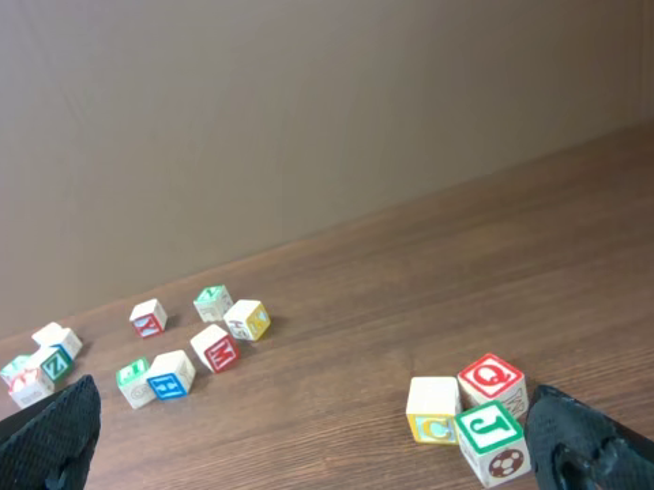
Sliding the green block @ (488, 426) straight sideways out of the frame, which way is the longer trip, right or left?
Left.
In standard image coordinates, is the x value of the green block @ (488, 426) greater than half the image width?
Yes.
